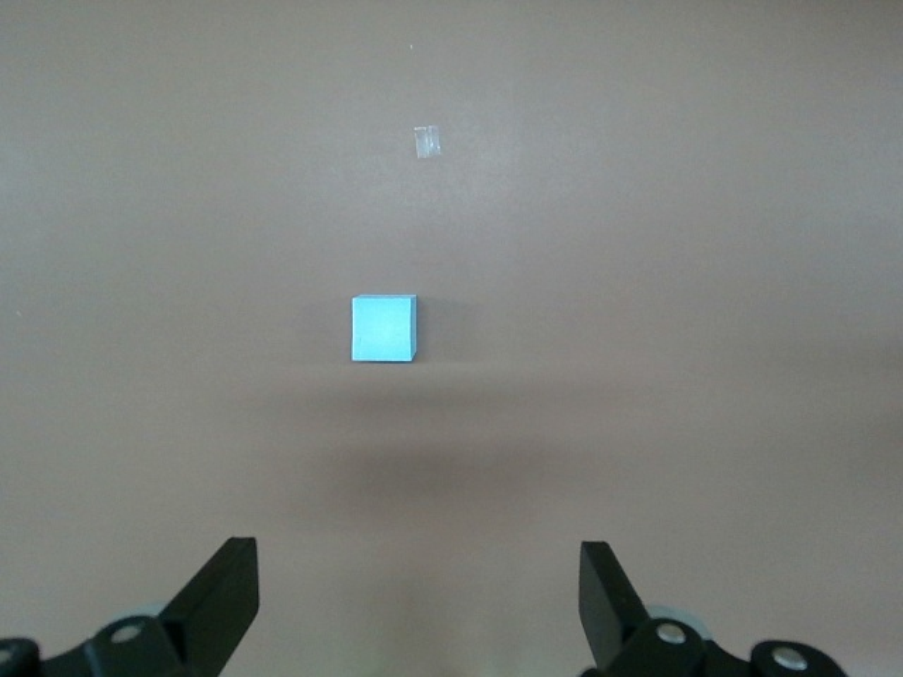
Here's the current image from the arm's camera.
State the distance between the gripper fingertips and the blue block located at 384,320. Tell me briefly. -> Right now, the blue block located at 384,320 is 15.1 inches from the gripper tips.
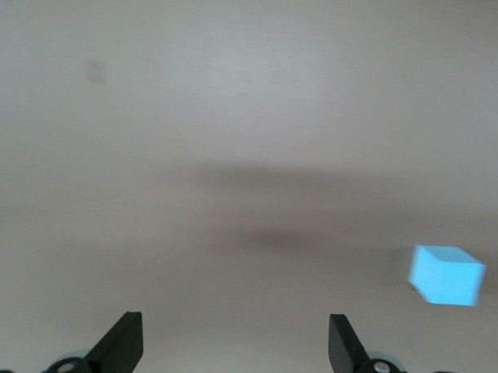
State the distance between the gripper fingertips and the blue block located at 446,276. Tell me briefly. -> Right now, the blue block located at 446,276 is 14.1 inches from the gripper tips.
